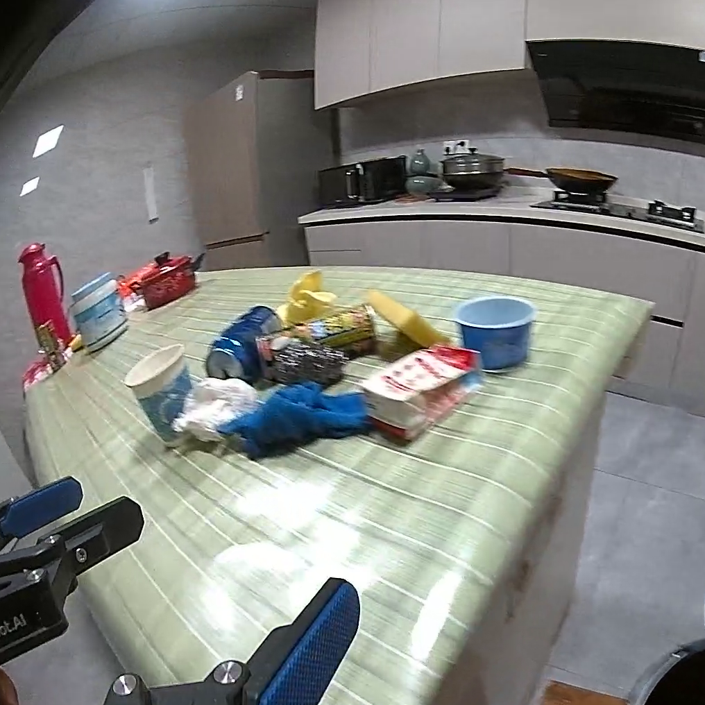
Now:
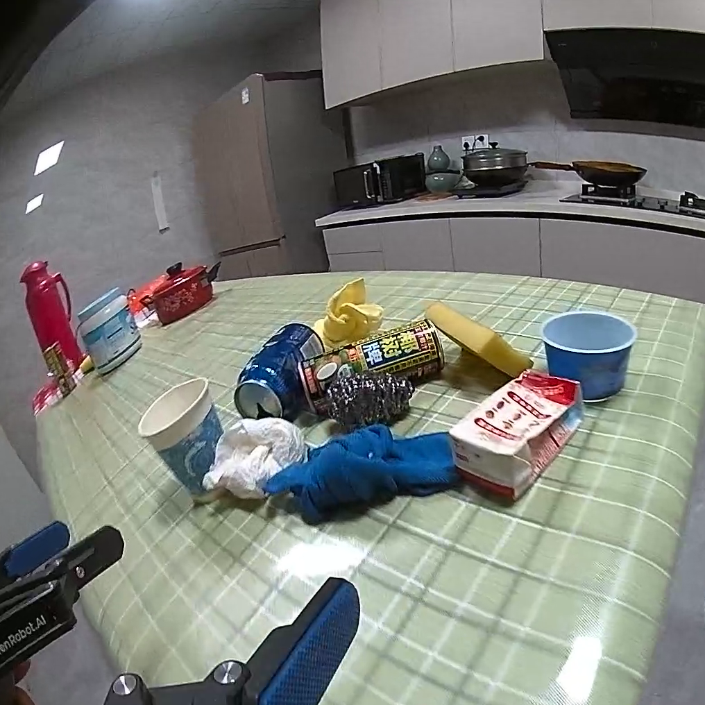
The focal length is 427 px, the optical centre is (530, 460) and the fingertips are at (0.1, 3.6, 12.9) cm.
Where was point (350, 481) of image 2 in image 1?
[283, 423]
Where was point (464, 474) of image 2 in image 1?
[373, 421]
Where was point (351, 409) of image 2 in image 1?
[295, 372]
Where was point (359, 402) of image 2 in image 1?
[301, 367]
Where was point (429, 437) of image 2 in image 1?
[352, 395]
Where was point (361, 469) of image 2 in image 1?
[294, 414]
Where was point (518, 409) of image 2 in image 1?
[421, 371]
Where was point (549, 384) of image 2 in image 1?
[453, 354]
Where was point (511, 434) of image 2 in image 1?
[410, 388]
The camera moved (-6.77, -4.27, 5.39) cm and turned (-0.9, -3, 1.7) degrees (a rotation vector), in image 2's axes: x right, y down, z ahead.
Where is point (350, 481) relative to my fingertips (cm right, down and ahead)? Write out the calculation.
Same point in image 1: (283, 423)
Lens distortion: too large to triangulate
Estimated depth ≈ 25.7 cm
Right of the camera ≈ -11.6 cm
Down from the camera ≈ 1.3 cm
From the fingertips = (right, down, depth) − fingertips = (-11.6, 1.3, 25.7) − (0.1, 3.6, 12.9) = (-11.7, -2.3, 12.8) cm
If I closed now, would that point be between the fingertips? no
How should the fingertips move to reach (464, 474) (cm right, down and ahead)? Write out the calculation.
Same point in image 1: (373, 421)
Lens distortion: too large to triangulate
Estimated depth ≈ 28.3 cm
Right of the camera = (x − centre x) × depth / focal length = (464 − 530) × 28.3 / 427 = -4.4 cm
Down from the camera = (y − centre y) × depth / focal length = (474 − 460) × 28.3 / 427 = 0.9 cm
From the fingertips = (right, down, depth) − fingertips = (-4.4, 0.9, 28.3) − (0.1, 3.6, 12.9) = (-4.5, -2.7, 15.4) cm
If I closed now, would that point be between the fingertips? no
